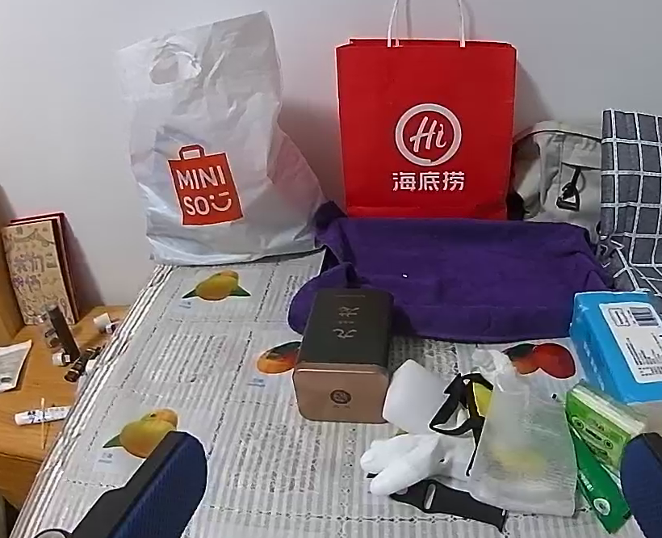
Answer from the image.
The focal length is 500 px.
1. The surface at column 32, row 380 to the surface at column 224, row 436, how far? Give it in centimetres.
55.8
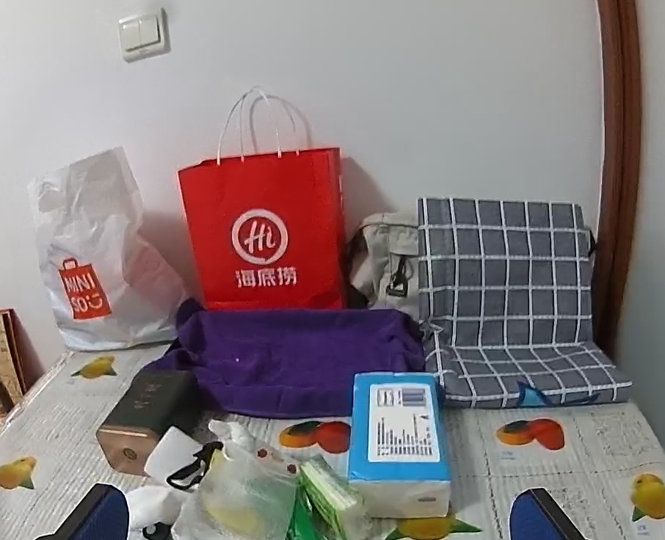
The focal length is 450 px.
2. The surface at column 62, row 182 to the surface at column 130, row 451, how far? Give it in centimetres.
39.8
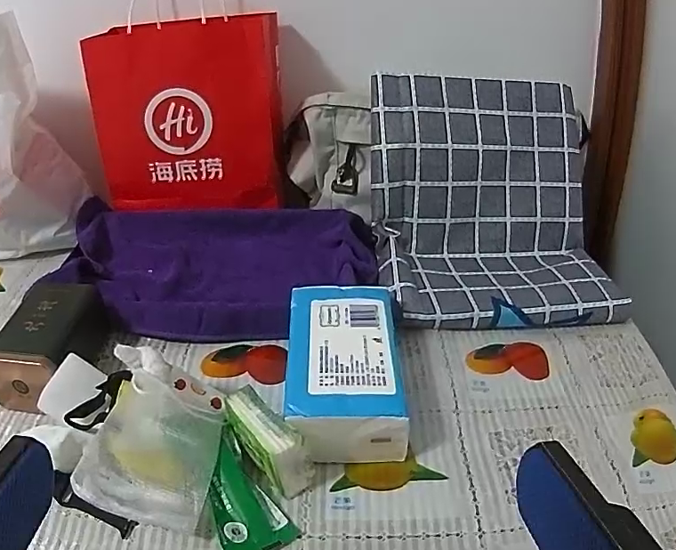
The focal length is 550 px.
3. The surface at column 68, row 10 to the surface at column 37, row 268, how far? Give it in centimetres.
37.3
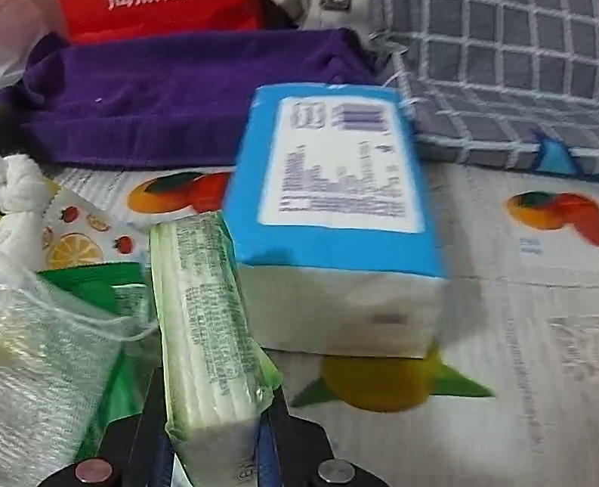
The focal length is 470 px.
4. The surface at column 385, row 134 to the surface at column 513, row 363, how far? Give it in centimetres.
12.8
